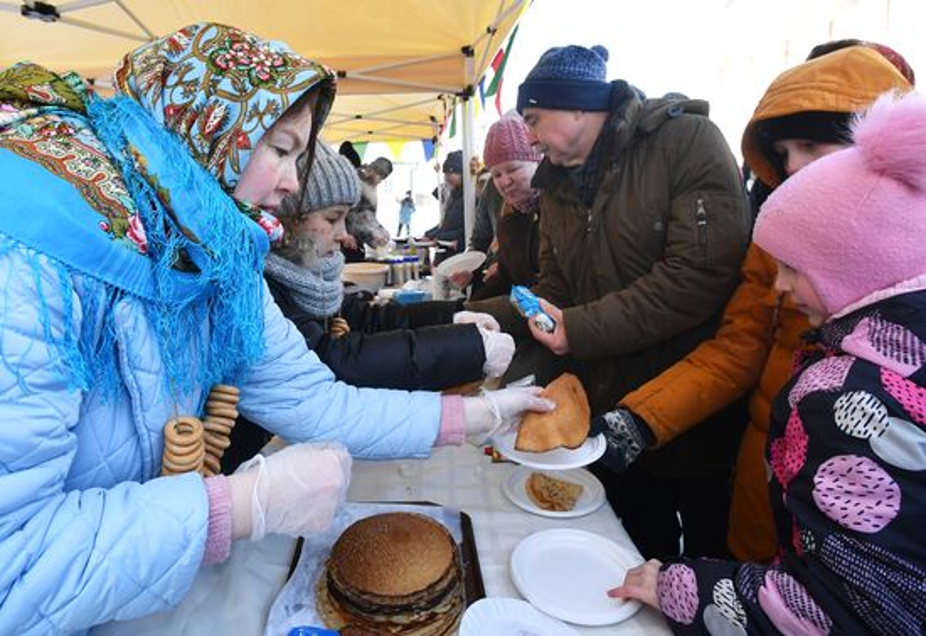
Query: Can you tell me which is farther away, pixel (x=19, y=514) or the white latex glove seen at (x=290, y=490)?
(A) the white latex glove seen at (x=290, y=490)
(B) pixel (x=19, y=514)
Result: A
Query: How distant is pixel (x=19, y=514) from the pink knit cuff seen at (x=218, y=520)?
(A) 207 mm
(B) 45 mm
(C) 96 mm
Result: A
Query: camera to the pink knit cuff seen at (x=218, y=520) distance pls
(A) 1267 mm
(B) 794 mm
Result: B
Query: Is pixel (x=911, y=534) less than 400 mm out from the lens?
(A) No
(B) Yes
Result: A
